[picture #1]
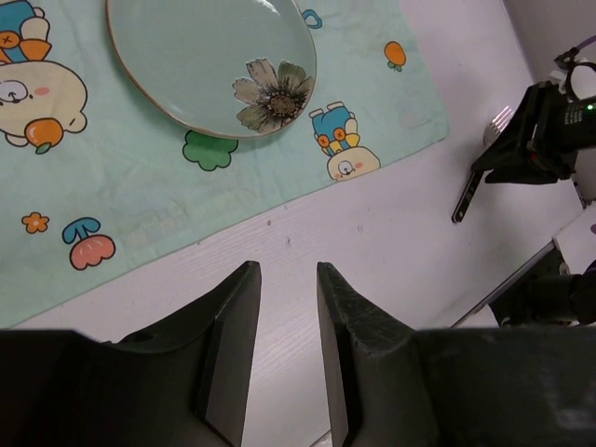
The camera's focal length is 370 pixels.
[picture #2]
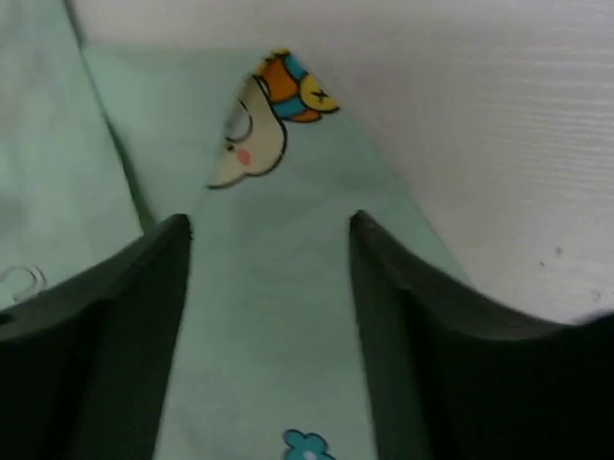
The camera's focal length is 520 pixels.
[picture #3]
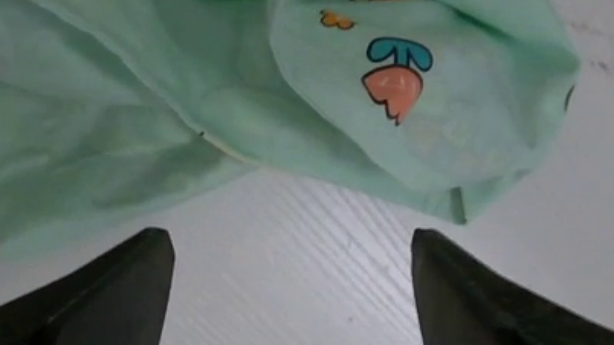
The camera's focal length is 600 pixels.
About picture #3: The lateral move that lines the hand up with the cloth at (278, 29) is five millimetres left.
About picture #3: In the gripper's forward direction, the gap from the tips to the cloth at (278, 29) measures ninety-one millimetres.
